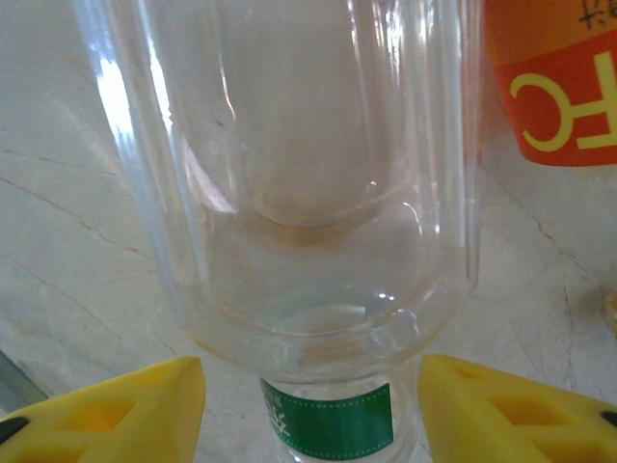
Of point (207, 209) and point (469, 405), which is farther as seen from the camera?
point (207, 209)

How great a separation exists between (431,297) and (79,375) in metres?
0.12

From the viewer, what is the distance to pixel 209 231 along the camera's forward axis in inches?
4.61

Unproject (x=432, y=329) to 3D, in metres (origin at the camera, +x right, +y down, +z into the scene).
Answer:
(0.042, 0.032, 0.125)

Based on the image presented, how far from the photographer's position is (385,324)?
0.407 feet

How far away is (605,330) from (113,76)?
0.572 feet

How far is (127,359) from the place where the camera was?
126mm

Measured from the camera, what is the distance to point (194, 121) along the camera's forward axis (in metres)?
0.11

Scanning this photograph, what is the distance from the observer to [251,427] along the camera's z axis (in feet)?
0.43

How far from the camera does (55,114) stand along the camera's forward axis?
0.11 metres

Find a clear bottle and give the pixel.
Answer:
(299,174)

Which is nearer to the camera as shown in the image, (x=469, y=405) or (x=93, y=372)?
(x=469, y=405)

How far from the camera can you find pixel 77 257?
0.12 m

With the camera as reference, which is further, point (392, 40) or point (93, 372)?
point (93, 372)

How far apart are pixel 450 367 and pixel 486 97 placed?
0.08 metres

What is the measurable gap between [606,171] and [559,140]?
0.05m

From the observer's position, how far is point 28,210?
11.5 centimetres

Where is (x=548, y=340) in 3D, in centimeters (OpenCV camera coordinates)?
(8.2, 3.6, 12.6)

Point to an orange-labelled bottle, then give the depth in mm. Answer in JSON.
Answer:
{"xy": [554, 87], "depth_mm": 72}
